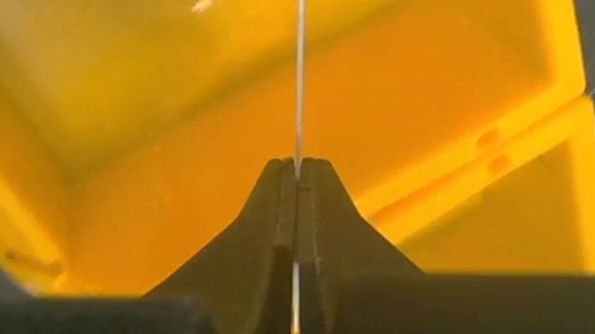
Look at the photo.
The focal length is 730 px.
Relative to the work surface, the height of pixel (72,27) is 0.0 cm.
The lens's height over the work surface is 21.9 cm.
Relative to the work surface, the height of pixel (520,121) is 7.8 cm.
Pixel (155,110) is 0.0 cm above the work surface.
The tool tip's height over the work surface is 10.7 cm.
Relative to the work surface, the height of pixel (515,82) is 6.9 cm.
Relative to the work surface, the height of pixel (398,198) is 7.8 cm.
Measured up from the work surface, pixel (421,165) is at 7.7 cm.
